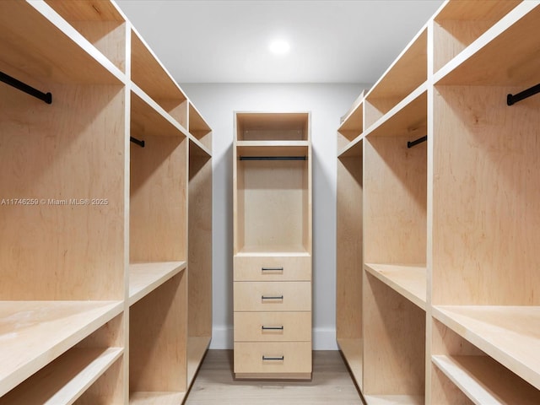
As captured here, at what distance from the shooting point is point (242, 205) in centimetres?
263

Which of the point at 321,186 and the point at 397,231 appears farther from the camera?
the point at 321,186

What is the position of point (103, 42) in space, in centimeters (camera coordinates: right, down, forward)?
(-55, -52, 110)

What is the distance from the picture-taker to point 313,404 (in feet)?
6.26

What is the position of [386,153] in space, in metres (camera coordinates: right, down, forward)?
(0.63, -0.26, 1.81)

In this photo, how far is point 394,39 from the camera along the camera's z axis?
1.97 metres

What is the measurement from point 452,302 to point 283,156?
5.67 feet

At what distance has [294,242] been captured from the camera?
2711 mm

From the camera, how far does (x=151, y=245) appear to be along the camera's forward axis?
186cm

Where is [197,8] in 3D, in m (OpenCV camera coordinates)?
(-0.36, -0.96, 1.67)

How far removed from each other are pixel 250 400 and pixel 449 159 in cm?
171

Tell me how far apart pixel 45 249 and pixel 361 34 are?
6.09 feet

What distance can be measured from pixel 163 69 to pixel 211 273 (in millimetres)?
1647

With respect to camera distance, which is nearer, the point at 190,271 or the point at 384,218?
the point at 384,218

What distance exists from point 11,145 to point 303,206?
1921 mm

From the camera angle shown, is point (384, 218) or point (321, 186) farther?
point (321, 186)

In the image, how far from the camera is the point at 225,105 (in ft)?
8.84

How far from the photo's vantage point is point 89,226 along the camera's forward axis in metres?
1.07

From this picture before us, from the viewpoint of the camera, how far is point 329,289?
2.69 meters

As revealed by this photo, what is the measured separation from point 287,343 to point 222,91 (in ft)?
6.34

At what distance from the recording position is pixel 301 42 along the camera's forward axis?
2.00 meters

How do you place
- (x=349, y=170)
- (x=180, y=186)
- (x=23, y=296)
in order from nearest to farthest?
(x=23, y=296) → (x=180, y=186) → (x=349, y=170)

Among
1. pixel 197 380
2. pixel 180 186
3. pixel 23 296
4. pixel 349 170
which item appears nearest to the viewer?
pixel 23 296
